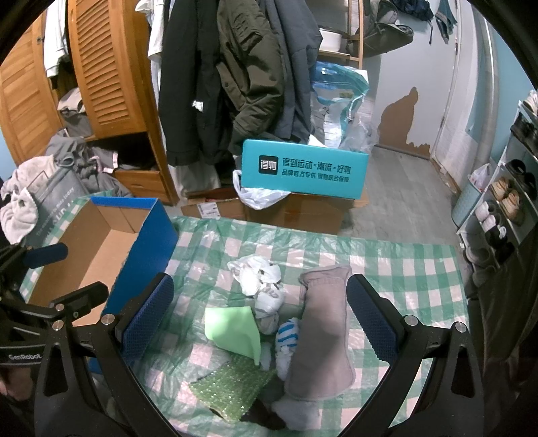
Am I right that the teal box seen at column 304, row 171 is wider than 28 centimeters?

no

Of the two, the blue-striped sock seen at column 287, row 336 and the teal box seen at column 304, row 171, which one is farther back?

teal box

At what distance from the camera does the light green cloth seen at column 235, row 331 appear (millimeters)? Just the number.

268

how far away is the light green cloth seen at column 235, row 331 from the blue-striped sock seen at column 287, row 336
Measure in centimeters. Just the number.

7.6

